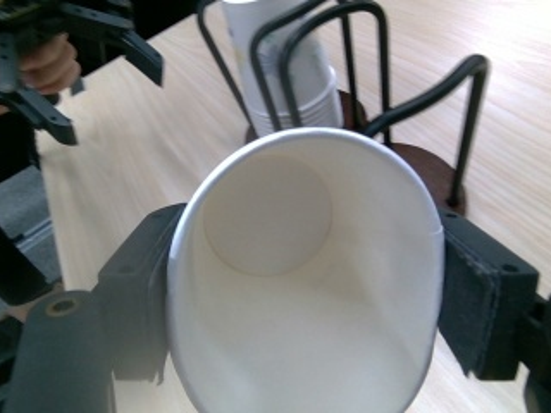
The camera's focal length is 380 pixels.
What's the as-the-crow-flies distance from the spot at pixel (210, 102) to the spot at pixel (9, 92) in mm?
208
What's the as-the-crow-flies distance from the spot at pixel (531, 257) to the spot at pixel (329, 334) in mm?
171
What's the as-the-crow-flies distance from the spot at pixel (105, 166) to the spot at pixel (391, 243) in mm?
354
